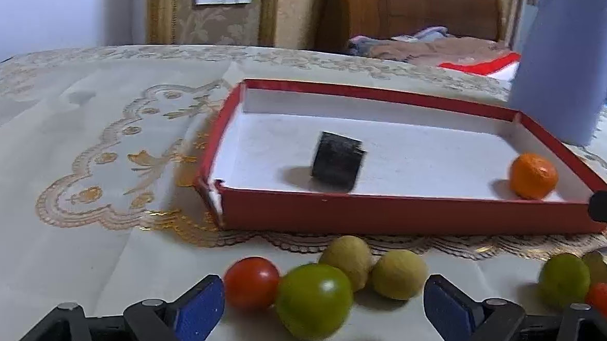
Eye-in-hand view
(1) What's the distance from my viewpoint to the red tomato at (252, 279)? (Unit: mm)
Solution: 163 millimeters
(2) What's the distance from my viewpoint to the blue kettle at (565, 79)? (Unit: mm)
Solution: 431 millimeters
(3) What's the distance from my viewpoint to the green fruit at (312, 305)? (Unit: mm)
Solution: 153 millimeters
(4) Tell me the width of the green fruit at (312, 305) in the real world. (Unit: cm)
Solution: 3.4 centimeters
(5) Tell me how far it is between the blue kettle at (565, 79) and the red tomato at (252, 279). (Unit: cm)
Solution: 48.0 centimeters
